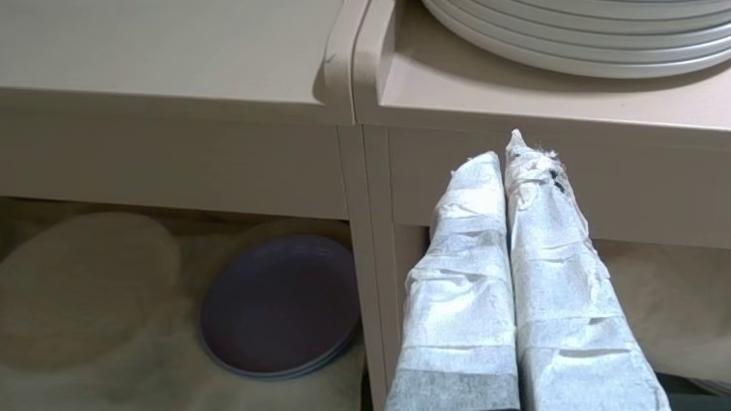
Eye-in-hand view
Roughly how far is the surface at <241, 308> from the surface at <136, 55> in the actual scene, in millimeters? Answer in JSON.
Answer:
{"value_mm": 406}
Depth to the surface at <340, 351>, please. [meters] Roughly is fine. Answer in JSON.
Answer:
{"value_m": 0.67}
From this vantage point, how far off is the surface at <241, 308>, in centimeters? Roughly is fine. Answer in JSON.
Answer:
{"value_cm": 73}
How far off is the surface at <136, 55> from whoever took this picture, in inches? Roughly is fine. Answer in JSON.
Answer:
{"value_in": 15}
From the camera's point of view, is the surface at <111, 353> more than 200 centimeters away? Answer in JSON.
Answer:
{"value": false}
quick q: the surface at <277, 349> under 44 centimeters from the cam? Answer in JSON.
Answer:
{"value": false}
